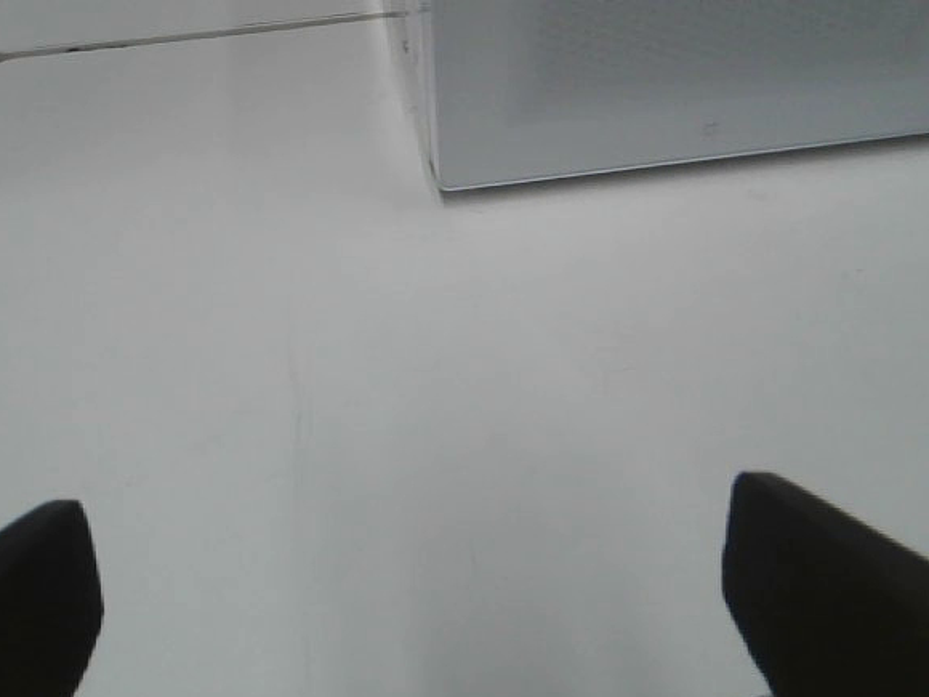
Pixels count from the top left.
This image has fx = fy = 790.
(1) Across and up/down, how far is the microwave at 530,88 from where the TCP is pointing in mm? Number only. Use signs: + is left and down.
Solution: [-72, -51]
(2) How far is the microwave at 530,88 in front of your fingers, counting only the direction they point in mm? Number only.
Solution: 376
